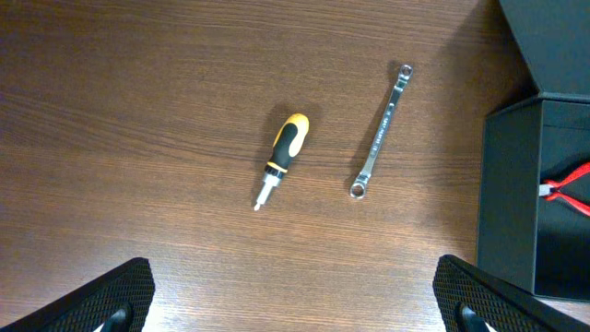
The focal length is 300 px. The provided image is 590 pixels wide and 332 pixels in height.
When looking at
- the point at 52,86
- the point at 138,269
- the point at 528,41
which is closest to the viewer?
the point at 138,269

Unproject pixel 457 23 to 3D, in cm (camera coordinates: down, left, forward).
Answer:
(-17.5, -19.8, 36.2)

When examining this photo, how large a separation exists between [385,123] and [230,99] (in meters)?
0.187

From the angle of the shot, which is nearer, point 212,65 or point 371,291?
point 371,291

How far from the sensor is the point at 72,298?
2.62 inches

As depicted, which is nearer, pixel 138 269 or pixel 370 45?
pixel 138 269

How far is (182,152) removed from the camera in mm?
359

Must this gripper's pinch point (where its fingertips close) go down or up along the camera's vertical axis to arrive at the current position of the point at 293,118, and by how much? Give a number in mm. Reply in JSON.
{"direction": "up", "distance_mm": 87}

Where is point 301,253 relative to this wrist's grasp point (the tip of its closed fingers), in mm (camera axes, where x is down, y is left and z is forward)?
(67, -8, 252)

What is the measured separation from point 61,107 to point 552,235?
23.81 inches

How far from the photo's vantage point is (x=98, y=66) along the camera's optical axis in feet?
1.215

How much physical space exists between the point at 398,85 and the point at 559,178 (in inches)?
8.45

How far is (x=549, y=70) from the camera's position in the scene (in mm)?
285

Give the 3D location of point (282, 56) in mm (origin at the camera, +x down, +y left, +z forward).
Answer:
(-134, 16, 365)

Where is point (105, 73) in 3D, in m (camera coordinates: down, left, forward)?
(-0.116, 0.237, 0.369)

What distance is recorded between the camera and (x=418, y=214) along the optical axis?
347mm

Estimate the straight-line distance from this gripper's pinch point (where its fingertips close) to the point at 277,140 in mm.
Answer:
246

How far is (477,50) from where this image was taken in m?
0.359

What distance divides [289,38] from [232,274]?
0.291 meters

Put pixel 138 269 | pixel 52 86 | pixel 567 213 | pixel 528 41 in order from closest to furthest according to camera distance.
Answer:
1. pixel 138 269
2. pixel 528 41
3. pixel 567 213
4. pixel 52 86

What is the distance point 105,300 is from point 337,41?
35.9cm

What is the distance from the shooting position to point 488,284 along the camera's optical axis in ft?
0.235

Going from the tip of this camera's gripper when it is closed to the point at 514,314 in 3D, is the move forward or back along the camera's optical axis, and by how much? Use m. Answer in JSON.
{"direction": "back", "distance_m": 0.033}

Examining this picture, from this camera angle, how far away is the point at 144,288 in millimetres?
91

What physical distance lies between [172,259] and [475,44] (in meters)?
0.444

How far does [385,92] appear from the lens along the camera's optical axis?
358mm
